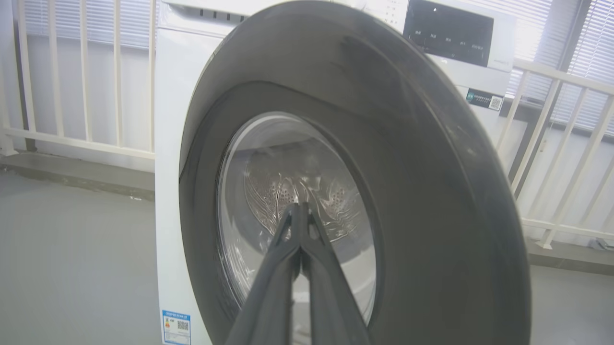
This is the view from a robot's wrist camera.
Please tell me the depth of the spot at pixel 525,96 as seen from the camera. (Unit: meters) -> 1.075 meters.
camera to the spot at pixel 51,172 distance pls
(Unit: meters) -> 1.158 meters.
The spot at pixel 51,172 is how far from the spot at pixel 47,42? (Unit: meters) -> 0.630 meters.
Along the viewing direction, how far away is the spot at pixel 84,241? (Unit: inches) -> 33.7 inches.
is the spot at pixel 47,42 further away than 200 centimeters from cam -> No.
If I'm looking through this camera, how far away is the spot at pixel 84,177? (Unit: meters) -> 1.169 meters.
